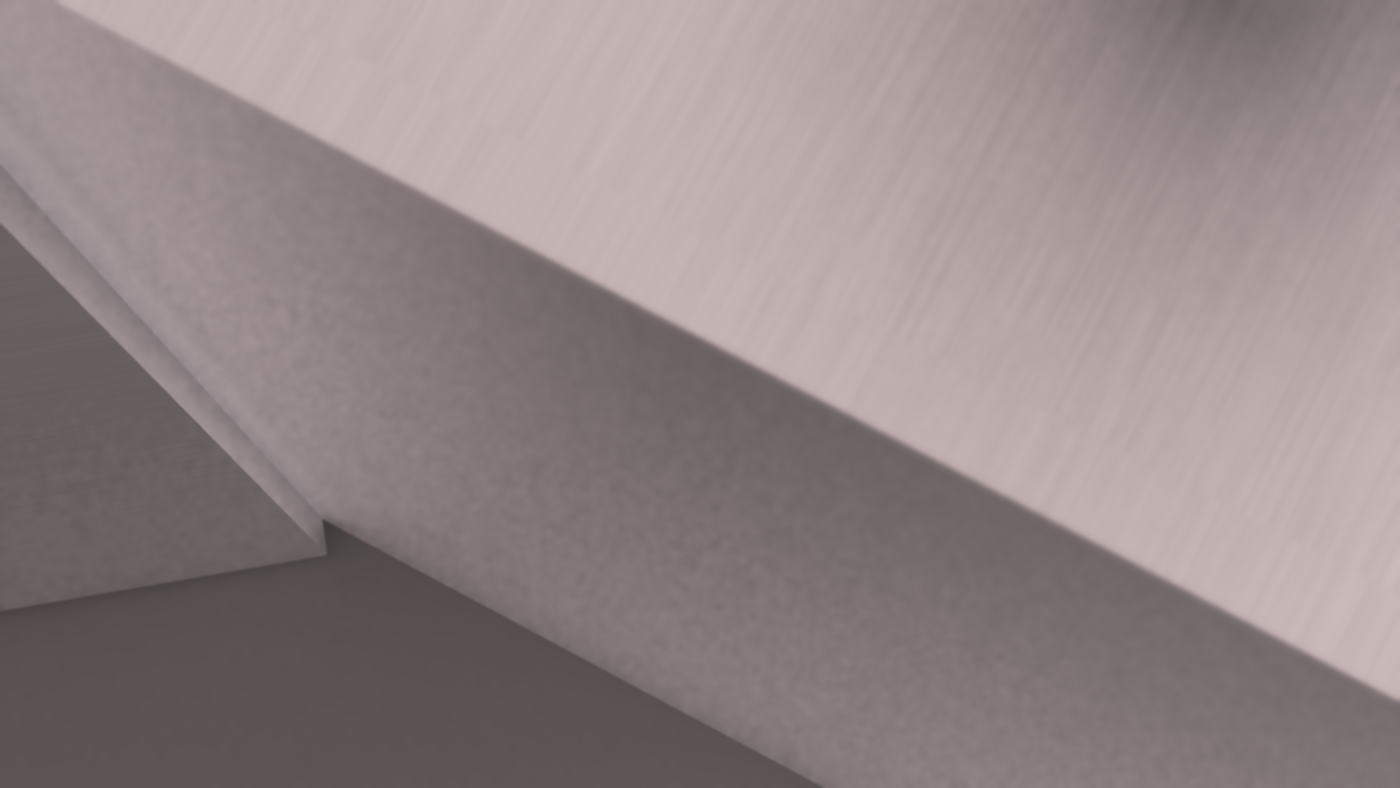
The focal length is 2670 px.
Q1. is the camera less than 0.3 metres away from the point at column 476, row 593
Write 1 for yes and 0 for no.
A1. 0

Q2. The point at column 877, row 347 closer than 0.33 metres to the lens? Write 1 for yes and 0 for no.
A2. 1

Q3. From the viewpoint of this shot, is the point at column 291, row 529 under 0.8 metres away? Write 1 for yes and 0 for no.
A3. 1

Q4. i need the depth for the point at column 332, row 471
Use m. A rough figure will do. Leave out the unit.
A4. 0.54

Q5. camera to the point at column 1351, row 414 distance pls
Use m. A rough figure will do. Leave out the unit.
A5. 0.23

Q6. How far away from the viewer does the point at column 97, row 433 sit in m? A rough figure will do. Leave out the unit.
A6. 0.49

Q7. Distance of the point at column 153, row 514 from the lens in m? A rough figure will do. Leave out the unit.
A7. 0.58

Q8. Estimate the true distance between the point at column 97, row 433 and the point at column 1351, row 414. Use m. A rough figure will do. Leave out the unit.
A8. 0.30

